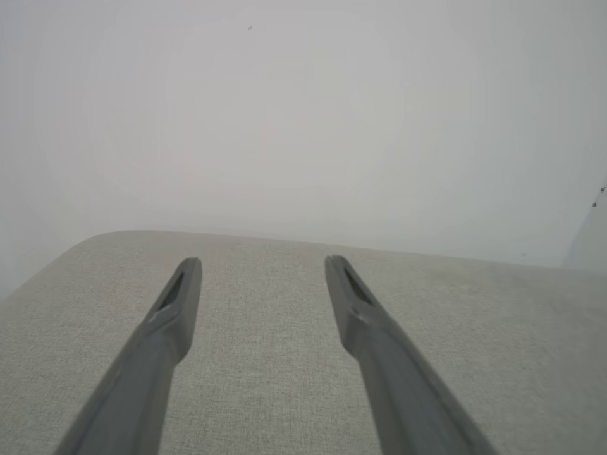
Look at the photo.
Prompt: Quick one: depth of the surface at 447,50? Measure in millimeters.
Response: 564 mm.

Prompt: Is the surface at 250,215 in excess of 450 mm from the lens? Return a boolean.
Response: True

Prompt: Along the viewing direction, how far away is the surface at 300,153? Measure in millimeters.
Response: 618 mm.

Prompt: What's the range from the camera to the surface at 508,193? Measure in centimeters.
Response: 71 cm.

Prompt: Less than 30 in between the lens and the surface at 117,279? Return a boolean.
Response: True

